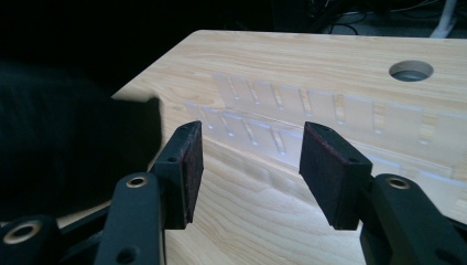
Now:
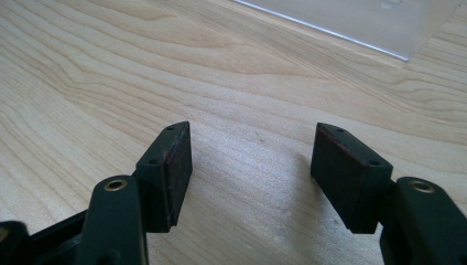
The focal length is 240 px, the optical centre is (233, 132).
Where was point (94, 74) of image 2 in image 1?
[231, 232]
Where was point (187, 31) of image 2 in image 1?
[279, 199]
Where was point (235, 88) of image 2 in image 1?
[311, 246]
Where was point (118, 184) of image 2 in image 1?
on the gripper
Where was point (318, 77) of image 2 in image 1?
hidden
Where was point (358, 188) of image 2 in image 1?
on the gripper
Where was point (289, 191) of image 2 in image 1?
out of view
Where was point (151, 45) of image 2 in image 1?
[259, 211]
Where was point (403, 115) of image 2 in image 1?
out of view
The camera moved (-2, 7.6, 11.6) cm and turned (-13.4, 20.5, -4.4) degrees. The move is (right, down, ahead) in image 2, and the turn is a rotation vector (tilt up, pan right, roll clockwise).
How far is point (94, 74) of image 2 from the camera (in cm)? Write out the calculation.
In image 1: (231, 232)
Lens distortion: small
Without the rotation = (231, 232) rotated by (13.4, -20.5, 4.4) degrees = (138, 171)
Parallax in y = 171 - 74 = 97 px
Pixels from centre = 171 - 132 = 39 px
Depth = (focal length * move down - pixels from centre * move ahead) / parallax = (240 * 7.6 - 39 * 11.6) / 97 = (1824 - 452.4) / 97 = 1371.6 / 97 = 14.1 cm
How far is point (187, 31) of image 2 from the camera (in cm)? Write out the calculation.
In image 1: (279, 199)
Lens distortion: small
Without the rotation = (279, 199) rotated by (13.4, -20.5, 4.4) degrees = (189, 141)
Parallax in y = 141 - 31 = 110 px
Pixels from centre = 141 - 132 = 9 px
Depth = (focal length * move down - pixels from centre * move ahead) / parallax = (240 * 7.6 - 9 * 11.6) / 110 = (1824 - 104.4) / 110 = 1719.6 / 110 = 15.6 cm
